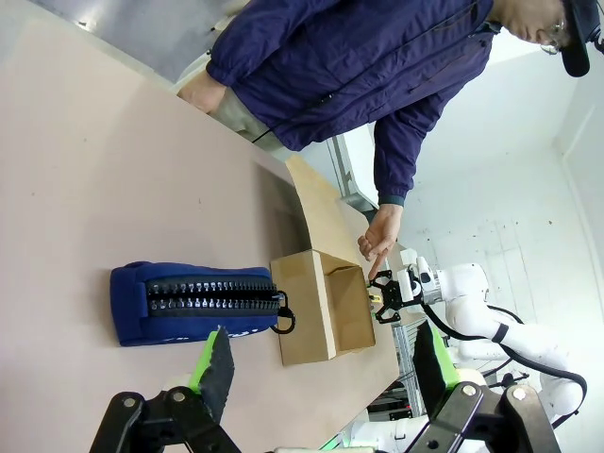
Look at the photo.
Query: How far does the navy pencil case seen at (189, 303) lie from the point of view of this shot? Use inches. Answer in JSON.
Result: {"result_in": 11.8}
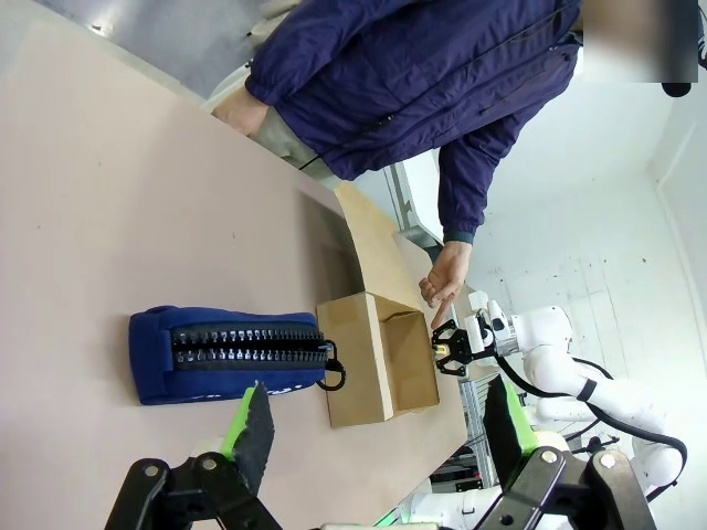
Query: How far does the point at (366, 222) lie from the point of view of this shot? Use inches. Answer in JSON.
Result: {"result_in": 26.4}
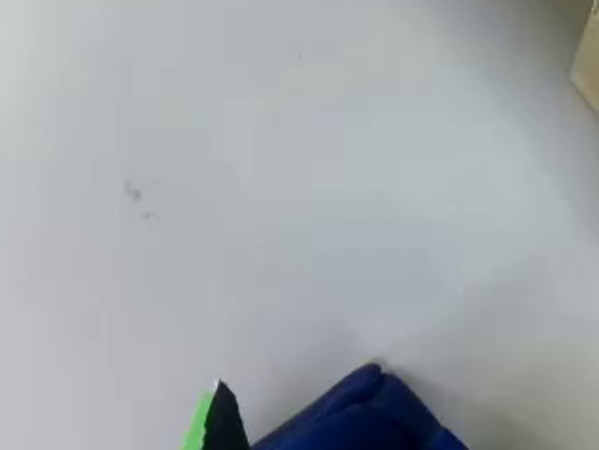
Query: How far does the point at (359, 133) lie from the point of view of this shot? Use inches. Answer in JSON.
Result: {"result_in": 10.0}
